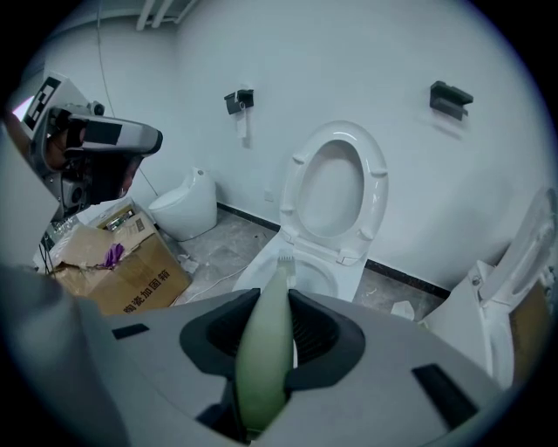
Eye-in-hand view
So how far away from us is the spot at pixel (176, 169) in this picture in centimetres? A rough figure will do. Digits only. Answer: 134
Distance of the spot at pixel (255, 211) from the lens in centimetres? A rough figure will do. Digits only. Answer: 128
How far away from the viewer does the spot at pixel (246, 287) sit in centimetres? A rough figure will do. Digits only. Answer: 41
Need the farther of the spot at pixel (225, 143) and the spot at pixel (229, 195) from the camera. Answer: spot at pixel (229, 195)
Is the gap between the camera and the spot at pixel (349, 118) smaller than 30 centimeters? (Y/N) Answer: N
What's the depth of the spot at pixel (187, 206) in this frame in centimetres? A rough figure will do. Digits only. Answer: 102
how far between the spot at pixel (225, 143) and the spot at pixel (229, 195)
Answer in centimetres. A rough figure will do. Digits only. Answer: 55
